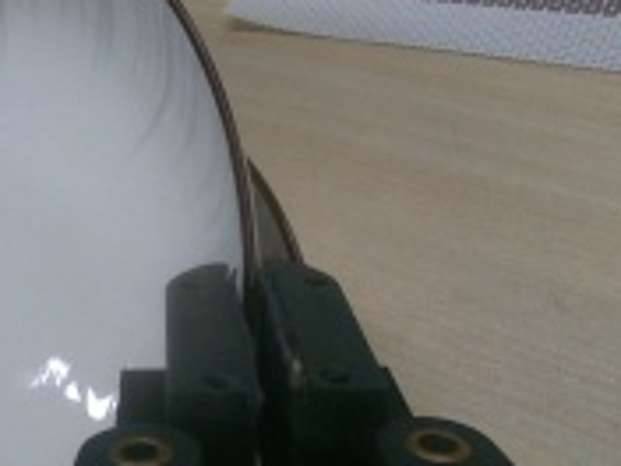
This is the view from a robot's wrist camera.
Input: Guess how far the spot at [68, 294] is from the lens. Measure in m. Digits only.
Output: 0.162
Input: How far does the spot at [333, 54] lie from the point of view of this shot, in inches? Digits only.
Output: 8.3
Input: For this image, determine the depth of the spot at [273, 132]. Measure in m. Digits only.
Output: 0.206
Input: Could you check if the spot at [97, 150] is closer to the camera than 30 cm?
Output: Yes
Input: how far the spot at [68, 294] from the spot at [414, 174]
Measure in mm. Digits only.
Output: 84
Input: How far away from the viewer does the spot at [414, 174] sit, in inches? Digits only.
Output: 7.3
